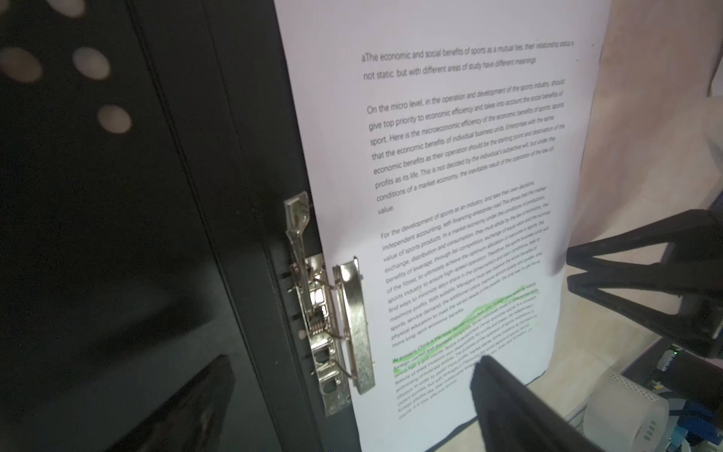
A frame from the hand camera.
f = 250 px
<question>How far must the jaws travel forward to reach the level of the metal clip at [320, 305]?</question>
<answer>Roughly 0.036 m.</answer>
<question>For the next grasp on the metal clip at [320, 305], shift left or shift right?</question>
<answer>Left.</answer>
